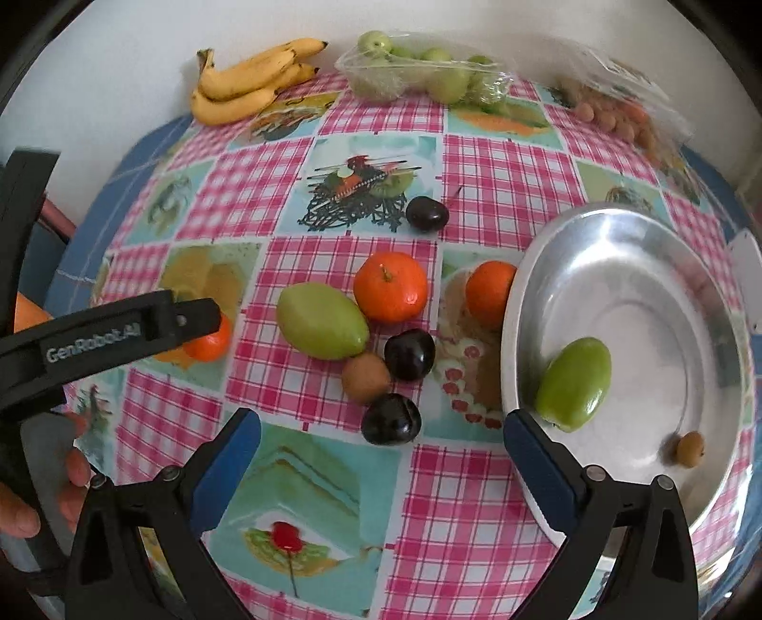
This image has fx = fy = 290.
To pick up the dark plum at (391, 420), how wide is it across (inches)?
=> I'd estimate 1.1 inches.
For my depth test, please say which of the green fruit at (574, 384) and the lone plum at (426, 213) is the farther object.
=> That would be the lone plum.
depth from camera for the metal plate
Measure in inches.
=> 6.2 inches, roughly.
What depth would a depth sensor at the camera report for the brown fruit at (365, 377) (inches)?
=> Roughly 5.6 inches.
The dark plum at (391, 420) — depth (inches)?
=> About 5.2 inches from the camera.
